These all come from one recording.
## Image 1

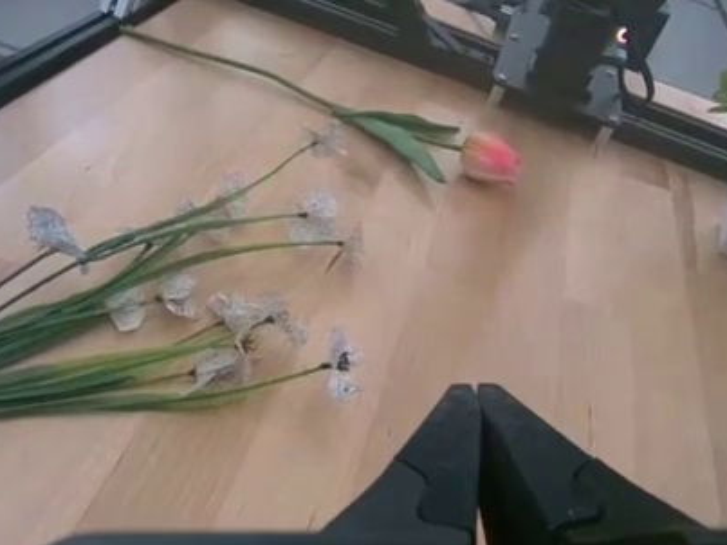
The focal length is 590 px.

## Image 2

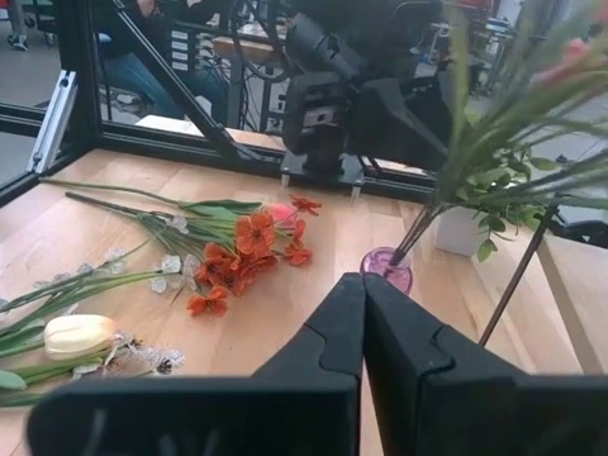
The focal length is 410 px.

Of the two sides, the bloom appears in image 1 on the right.
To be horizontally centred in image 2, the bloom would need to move right.
